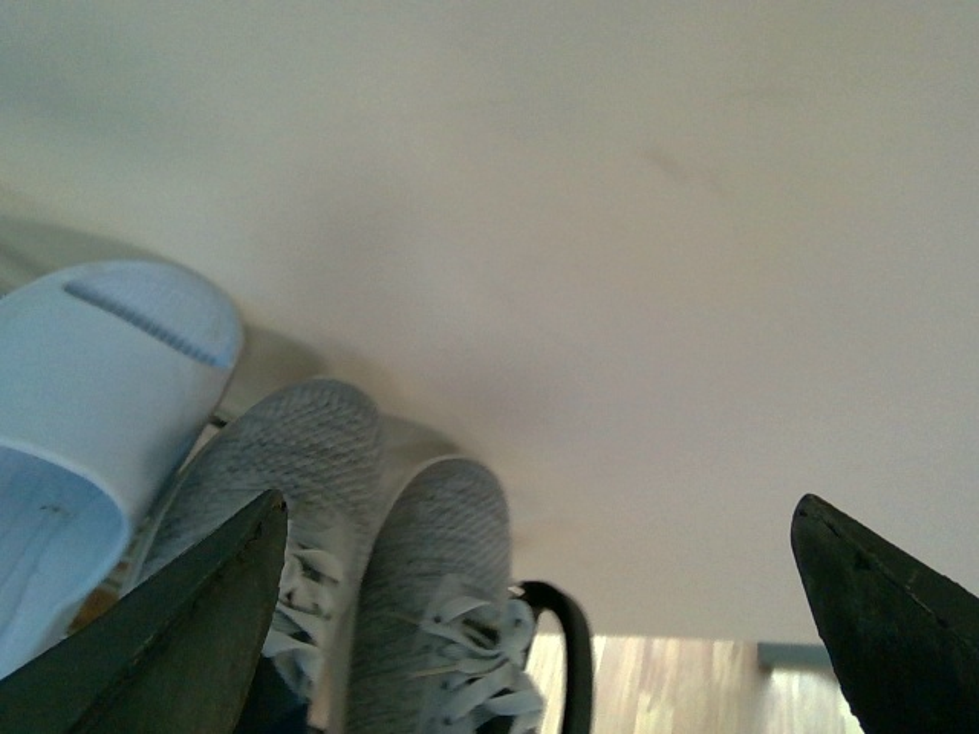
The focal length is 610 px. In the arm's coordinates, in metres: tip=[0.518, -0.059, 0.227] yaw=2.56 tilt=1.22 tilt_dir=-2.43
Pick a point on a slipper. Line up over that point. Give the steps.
Slipper: at (120, 347)
Going straight down, the gripper lands at: (220, 648)
Error right in the picture ≈ -0.063 m
Error up in the picture ≈ 0.102 m
Picture right, in the arm's axes = (cos(yaw), sin(yaw)) = (cos(2.56), sin(2.56)) = (-0.836, 0.549)
Picture up, in the arm's axes = (-sin(yaw), cos(yaw)) = (-0.549, -0.836)
Move = error right · picture right + error up · picture up = -0.063 · (-0.836, 0.549) + 0.102 · (-0.549, -0.836) = (-0.003, -0.120) m
Target = tip + move = (0.518, -0.059) + (-0.003, -0.120) = (0.515, -0.179) m
Distance to move = √((-0.003)² + (-0.120)²) = 0.120 m
Lined up before the move (within 0.02 m)? 0.120 ≥ 0.02, so no
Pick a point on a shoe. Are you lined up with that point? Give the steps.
Shoe: at (444, 635)
Going straight down, the gripper lands at: (220, 648)
Error right in the picture ≈ 0.093 m
Error up in the picture ≈ 0.017 m
Picture right, in the arm's axes = (cos(yaw), sin(yaw)) = (cos(2.56), sin(2.56)) = (-0.836, 0.549)
Picture up, in the arm's axes = (-sin(yaw), cos(yaw)) = (-0.549, -0.836)
Move = error right · picture right + error up · picture up = 0.093 · (-0.836, 0.549) + 0.017 · (-0.549, -0.836) = (-0.087, 0.037) m
Target = tip + move = (0.518, -0.059) + (-0.087, 0.037) = (0.431, -0.022) m
Distance to move = √((-0.087)² + 0.037²) = 0.095 m
Lined up (within 0.02 m)? 0.095 ≥ 0.02, so no
